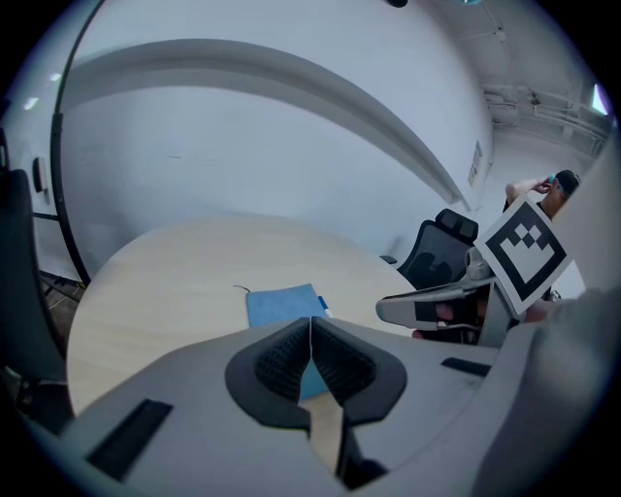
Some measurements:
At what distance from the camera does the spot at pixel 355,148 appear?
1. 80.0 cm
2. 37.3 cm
1
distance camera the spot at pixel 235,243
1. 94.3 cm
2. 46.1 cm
2
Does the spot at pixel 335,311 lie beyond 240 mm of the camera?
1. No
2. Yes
2
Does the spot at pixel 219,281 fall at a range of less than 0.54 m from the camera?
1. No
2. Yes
2
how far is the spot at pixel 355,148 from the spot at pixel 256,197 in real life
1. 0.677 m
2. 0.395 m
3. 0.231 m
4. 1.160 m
1
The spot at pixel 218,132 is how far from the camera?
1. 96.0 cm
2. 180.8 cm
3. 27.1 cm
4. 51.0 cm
4
